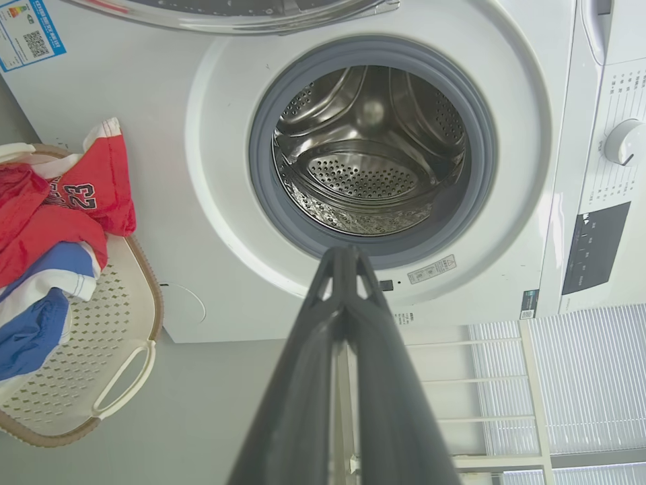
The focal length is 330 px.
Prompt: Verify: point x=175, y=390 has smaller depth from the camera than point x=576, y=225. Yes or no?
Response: No

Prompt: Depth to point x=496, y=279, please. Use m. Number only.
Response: 0.510

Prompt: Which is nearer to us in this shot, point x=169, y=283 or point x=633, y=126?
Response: point x=633, y=126

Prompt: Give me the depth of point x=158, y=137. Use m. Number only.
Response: 0.461

